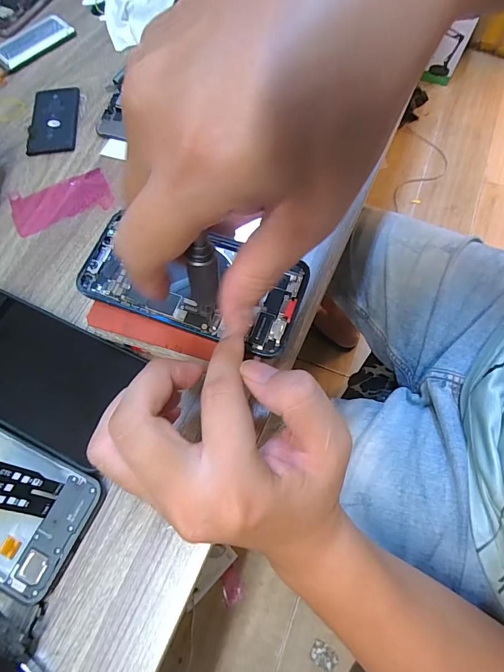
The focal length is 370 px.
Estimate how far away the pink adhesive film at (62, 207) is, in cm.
32.9
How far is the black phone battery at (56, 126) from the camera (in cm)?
36.4
